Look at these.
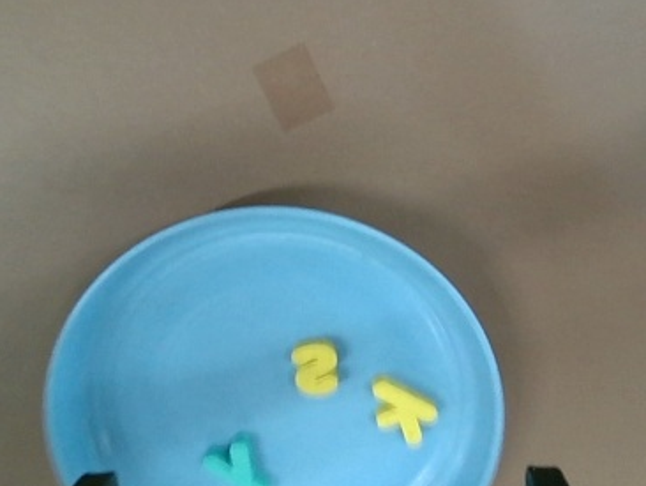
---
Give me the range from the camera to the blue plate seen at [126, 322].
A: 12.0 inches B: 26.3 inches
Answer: A
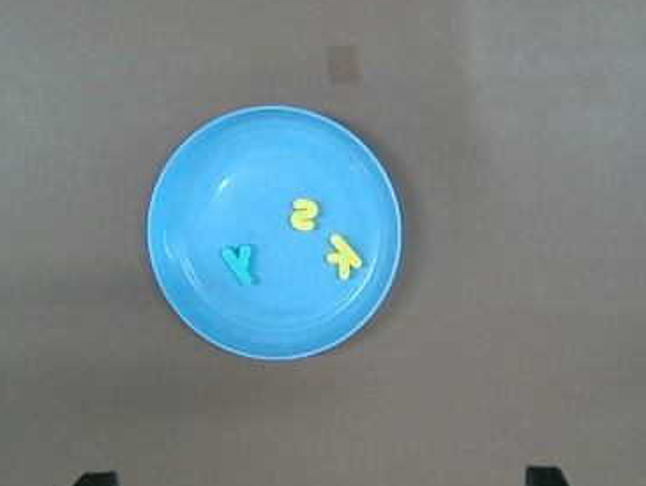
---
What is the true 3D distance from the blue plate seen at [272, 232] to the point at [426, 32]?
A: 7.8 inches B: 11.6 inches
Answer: A
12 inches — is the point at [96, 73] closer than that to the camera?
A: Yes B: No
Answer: B
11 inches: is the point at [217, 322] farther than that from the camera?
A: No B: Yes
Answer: B
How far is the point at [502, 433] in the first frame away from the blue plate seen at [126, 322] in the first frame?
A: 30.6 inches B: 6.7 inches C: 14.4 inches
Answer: B
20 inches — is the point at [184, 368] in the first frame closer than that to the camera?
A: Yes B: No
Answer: A
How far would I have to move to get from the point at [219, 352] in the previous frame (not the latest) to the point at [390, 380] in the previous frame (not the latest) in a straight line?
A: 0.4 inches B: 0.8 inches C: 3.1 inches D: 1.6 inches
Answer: C
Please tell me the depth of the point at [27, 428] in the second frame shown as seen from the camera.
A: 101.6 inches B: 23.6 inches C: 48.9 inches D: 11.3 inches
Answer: B
